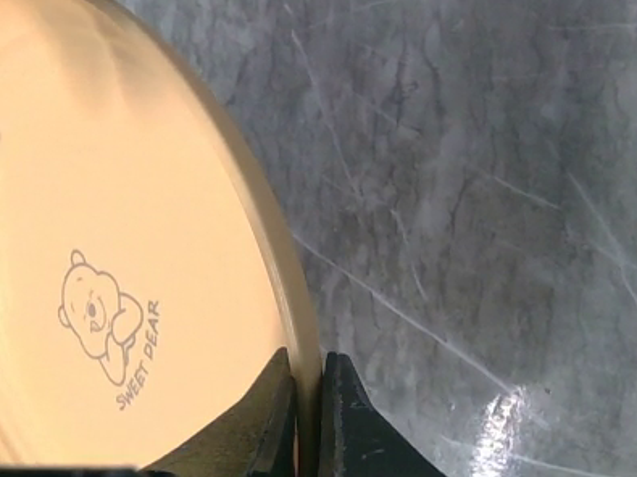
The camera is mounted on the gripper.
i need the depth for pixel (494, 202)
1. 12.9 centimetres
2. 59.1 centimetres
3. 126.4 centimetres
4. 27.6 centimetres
4
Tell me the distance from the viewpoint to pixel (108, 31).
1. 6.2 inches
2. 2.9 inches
1
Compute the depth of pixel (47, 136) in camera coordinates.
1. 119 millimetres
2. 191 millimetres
2
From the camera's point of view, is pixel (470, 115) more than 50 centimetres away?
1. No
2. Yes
1
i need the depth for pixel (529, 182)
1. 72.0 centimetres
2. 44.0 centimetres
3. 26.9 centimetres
3
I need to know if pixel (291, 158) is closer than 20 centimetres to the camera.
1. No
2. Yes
1
